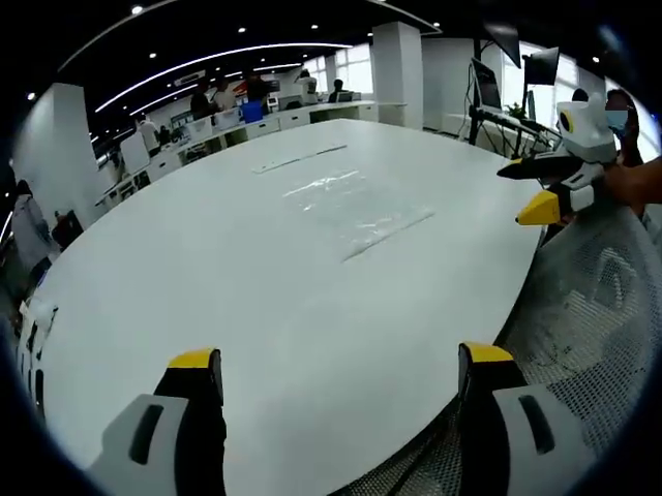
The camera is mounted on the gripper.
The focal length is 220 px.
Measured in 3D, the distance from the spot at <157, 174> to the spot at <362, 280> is 92.9 inches.
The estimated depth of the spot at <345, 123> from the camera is 40.2 inches.
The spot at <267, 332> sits 7.4 inches from the camera.
